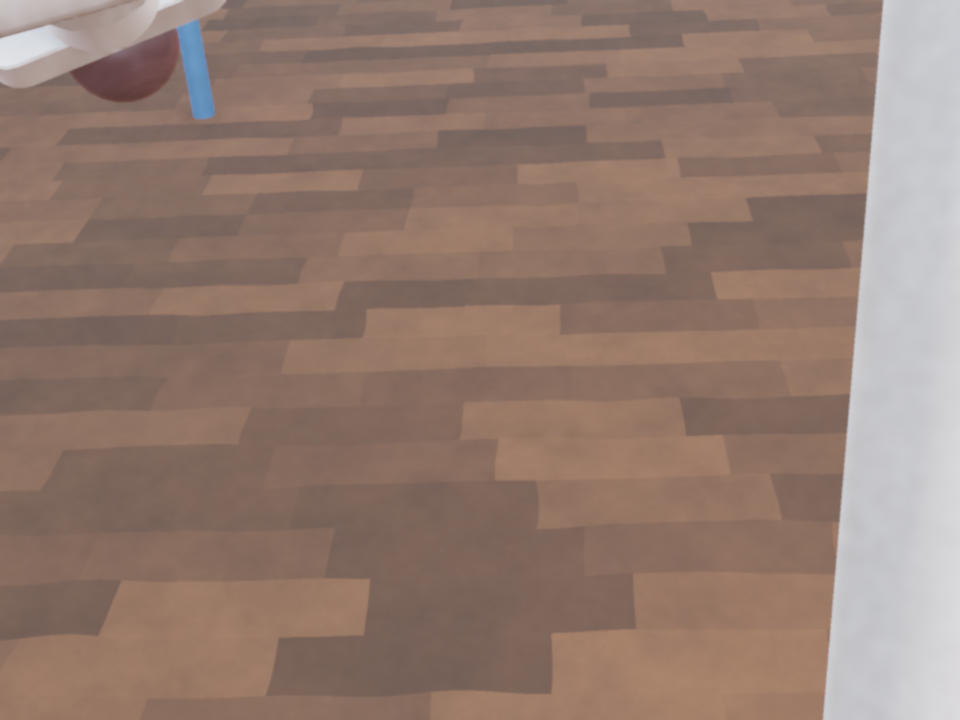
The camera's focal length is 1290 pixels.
[INFO] closer: point (x=548, y=450) or point (x=104, y=85): Point (x=104, y=85)
[INFO] depth reading for point (x=908, y=497): 37.8 cm
[INFO] point (x=851, y=254) z distance from camera: 125.6 cm
[INFO] point (x=453, y=625) depth: 85.8 cm
[INFO] farther object (point (x=813, y=172) | point (x=848, y=333)): Point (x=813, y=172)
[INFO] straight-line distance point (x=813, y=172) to point (x=908, y=497): 109.6 cm
[INFO] measured distance point (x=851, y=254) to point (x=453, y=625): 61.7 cm
